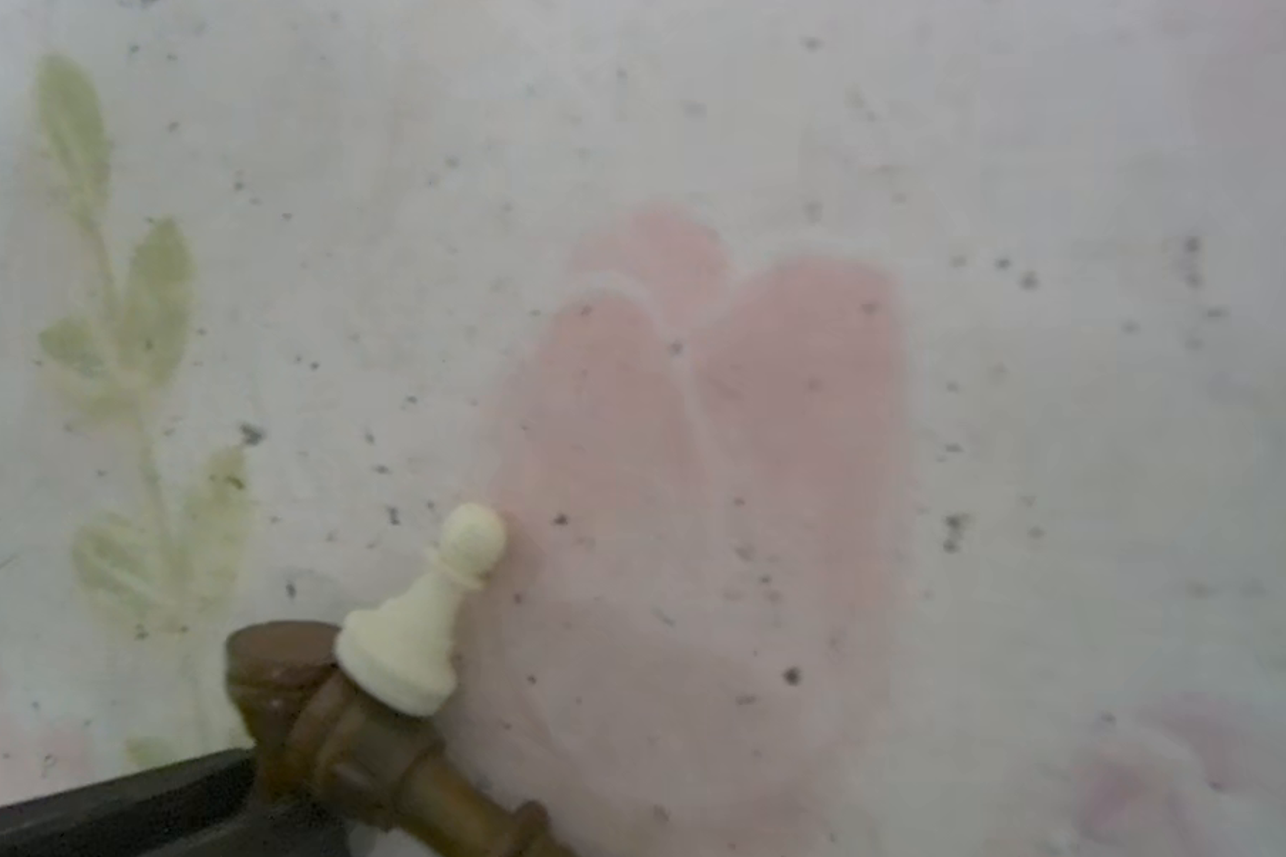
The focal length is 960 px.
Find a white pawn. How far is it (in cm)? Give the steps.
Location: (394, 645)
Opposite edges: (382, 701), (448, 516)
Apparent size = √((448 - 382)² + (701 - 516)²) = 196 px
Real size ≈ 2.3 cm
Depth = focal length · real size / apparent size = 960 · 2.3 / 196 = 11.3 cm
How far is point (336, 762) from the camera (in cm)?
11.6
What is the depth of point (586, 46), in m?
0.11
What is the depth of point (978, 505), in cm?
9.8
